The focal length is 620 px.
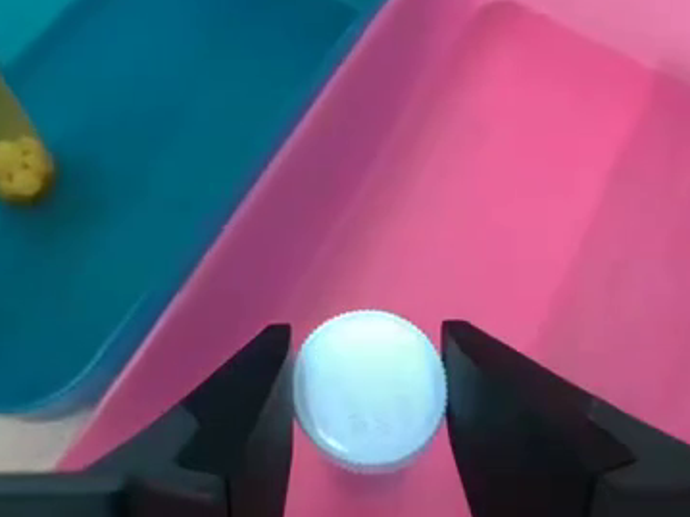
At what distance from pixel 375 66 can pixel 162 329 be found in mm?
93

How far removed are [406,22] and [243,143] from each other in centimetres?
6.8

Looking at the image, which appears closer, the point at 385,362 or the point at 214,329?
the point at 385,362

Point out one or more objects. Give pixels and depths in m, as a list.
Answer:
- white-capped bottle (368, 393): 0.101 m

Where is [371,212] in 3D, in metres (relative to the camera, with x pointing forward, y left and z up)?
(0.205, -0.008, 0.015)

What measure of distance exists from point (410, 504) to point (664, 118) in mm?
165

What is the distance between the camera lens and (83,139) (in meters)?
0.203

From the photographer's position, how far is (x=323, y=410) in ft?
0.328

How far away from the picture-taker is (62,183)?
7.72 inches

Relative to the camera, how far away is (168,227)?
0.641ft

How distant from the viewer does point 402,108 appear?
219 millimetres

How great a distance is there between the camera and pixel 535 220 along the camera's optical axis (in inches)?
8.33

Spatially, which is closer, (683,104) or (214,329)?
(214,329)

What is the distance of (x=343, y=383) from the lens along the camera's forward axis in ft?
0.332

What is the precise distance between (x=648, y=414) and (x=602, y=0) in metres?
0.147

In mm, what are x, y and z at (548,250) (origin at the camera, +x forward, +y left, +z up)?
(208, -66, 3)

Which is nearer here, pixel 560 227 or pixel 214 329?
pixel 214 329

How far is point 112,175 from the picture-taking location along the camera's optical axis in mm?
199
